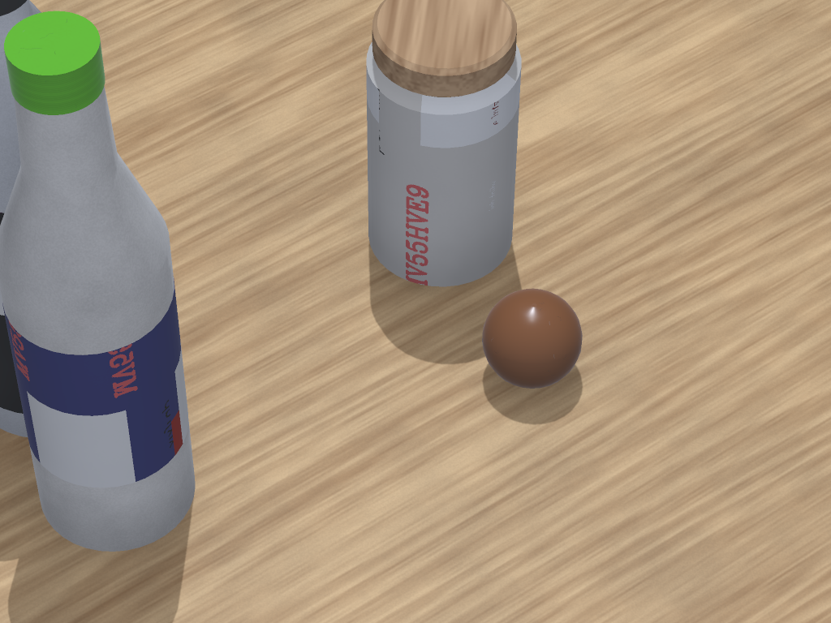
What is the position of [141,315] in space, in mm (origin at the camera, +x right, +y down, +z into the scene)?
(-93, 2, 805)

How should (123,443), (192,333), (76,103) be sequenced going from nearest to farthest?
(76,103) → (123,443) → (192,333)

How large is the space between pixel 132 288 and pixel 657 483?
0.779ft

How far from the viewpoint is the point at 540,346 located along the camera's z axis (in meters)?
0.919

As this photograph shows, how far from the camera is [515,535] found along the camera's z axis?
89.9 cm

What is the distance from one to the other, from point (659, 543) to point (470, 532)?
7.2 centimetres

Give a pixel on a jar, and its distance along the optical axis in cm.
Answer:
(442, 137), 91.0 cm

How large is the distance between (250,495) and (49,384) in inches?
4.65

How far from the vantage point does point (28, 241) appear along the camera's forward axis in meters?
0.782

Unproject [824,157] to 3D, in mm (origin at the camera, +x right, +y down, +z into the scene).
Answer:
(179, -67, 1035)

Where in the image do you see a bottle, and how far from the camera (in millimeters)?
(90, 303), 789 millimeters

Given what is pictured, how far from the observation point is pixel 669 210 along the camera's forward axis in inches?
39.88

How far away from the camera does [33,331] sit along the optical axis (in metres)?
0.804

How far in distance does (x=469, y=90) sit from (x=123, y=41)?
0.244 meters

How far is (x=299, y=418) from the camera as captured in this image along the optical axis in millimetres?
936

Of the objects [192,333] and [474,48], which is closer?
[474,48]

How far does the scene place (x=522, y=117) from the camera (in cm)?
105.0

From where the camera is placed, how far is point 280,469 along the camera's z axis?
91.9 centimetres

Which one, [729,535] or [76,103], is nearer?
[76,103]
